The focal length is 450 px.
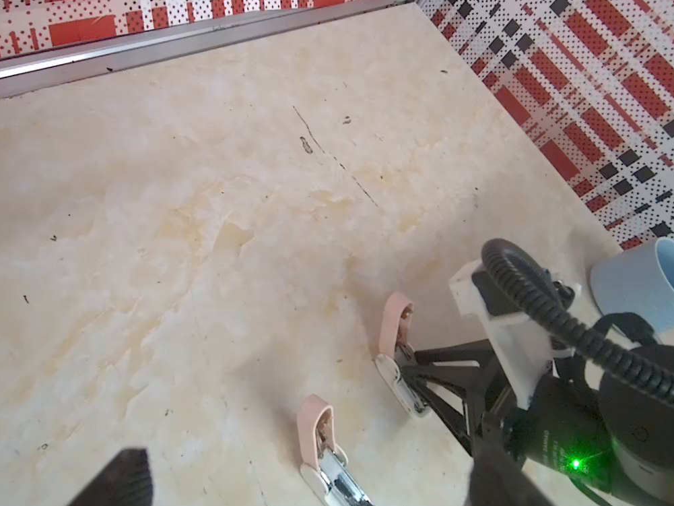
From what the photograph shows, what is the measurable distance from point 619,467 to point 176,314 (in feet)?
1.022

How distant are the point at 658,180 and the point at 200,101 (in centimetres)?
65.8

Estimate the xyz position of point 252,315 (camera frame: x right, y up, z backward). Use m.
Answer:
(-0.074, -0.049, -0.393)

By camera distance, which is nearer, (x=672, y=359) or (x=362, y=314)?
(x=672, y=359)

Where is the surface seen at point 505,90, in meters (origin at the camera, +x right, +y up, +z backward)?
(0.285, 0.261, -0.778)

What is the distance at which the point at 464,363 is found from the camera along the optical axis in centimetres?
41.2

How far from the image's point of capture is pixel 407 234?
1.689 feet

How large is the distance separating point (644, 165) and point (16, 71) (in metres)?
0.812

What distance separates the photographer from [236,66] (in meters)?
0.502

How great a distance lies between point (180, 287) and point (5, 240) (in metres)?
0.132

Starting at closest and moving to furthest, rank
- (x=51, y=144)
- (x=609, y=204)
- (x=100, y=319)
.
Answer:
1. (x=100, y=319)
2. (x=51, y=144)
3. (x=609, y=204)

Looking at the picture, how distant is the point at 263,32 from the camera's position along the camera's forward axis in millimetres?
558

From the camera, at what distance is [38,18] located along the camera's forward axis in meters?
0.403

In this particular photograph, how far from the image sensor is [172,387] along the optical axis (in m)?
0.342

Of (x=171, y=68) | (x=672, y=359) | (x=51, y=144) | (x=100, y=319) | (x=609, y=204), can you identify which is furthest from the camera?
(x=609, y=204)

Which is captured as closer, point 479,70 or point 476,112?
point 476,112

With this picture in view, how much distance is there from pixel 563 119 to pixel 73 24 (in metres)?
0.701

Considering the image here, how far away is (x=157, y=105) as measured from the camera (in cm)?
43.2

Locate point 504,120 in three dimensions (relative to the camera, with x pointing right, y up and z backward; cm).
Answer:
(25.6, 19.3, -70.7)

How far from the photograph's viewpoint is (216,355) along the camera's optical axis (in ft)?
1.204

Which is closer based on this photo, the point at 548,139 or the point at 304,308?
the point at 304,308

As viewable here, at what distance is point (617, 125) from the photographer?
2.283 ft

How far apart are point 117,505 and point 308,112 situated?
484mm
